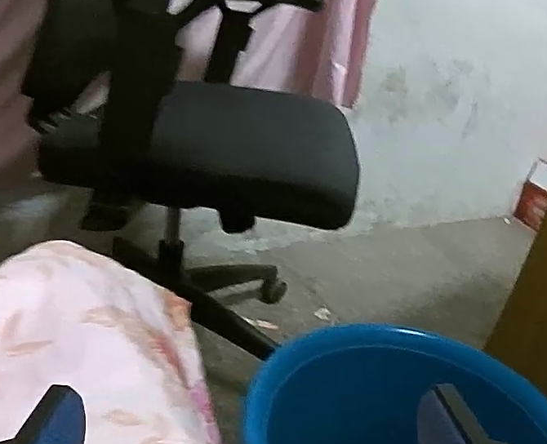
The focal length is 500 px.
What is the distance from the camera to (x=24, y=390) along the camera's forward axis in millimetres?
211

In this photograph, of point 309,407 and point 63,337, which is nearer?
point 63,337

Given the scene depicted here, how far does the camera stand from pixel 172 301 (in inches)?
15.19

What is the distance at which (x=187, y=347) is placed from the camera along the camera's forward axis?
0.355 m

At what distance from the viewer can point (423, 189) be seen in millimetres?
1695

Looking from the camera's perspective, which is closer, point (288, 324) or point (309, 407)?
point (309, 407)

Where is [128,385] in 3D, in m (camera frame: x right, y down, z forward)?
(-0.070, 0.080, 0.228)

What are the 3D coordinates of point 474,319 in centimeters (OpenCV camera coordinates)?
(58.2, 27.1, 134.2)

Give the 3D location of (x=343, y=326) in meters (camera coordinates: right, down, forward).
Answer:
(0.058, 0.086, 0.404)

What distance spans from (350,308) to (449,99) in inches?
31.24

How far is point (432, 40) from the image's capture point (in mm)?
1404

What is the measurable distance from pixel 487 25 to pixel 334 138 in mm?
1120

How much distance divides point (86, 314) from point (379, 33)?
4.116 ft

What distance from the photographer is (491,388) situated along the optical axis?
39.4 centimetres

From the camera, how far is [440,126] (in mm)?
1592

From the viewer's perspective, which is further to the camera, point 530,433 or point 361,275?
point 361,275

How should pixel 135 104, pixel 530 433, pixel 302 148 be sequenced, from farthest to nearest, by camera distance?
pixel 302 148 → pixel 135 104 → pixel 530 433

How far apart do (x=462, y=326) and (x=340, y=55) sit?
0.786 metres

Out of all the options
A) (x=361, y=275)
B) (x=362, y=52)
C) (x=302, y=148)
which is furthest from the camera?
(x=361, y=275)

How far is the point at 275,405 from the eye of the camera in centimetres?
33.1

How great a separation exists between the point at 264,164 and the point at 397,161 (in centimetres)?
107.9

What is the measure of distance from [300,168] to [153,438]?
42.4 cm

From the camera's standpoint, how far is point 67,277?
0.284 meters
